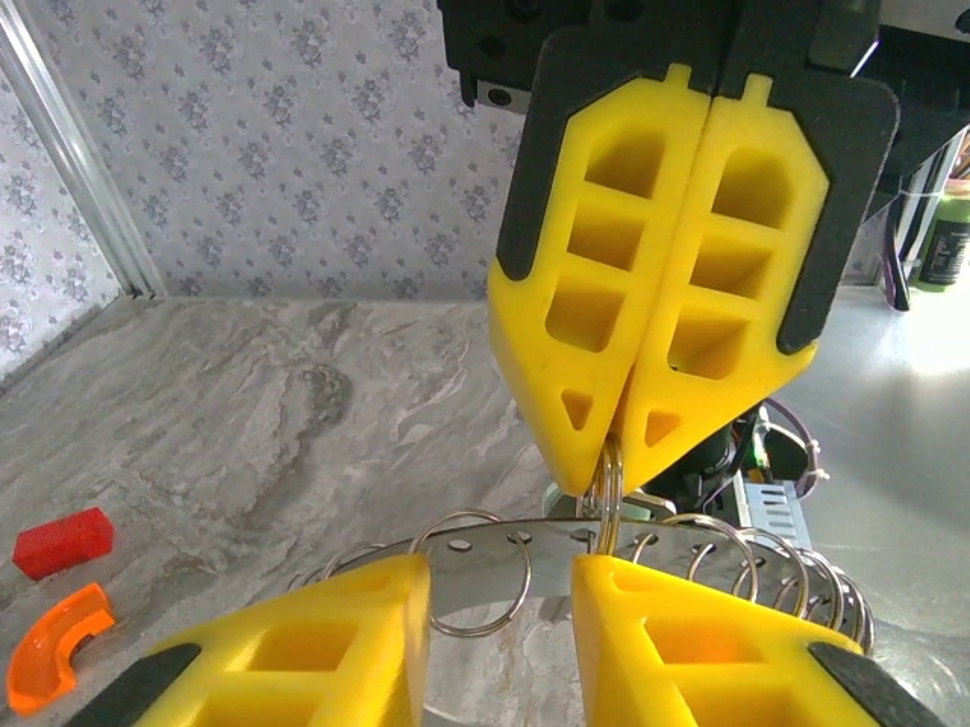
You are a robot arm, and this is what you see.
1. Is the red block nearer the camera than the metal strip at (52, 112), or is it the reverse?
The red block is closer to the camera.
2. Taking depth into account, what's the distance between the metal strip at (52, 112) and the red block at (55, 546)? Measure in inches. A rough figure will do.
Estimated: 23 inches.
